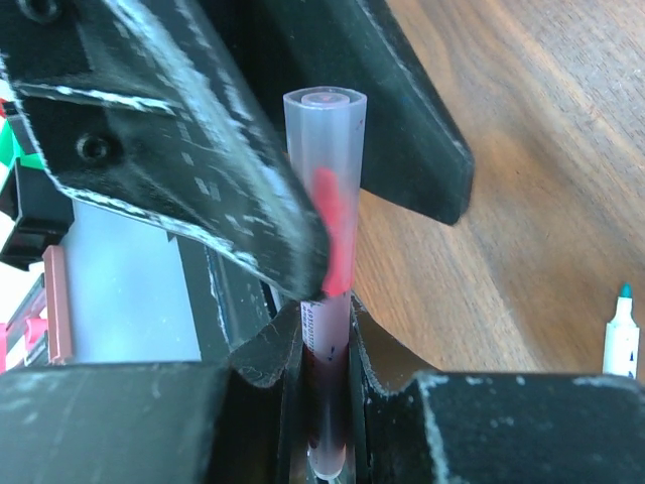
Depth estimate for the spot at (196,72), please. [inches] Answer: Approximately 2.1 in
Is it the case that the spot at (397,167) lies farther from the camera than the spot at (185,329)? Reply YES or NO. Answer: NO
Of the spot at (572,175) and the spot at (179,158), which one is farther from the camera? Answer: The spot at (572,175)
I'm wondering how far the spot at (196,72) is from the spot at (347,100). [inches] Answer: Approximately 1.0 in
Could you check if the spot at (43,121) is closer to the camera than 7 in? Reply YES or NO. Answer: YES
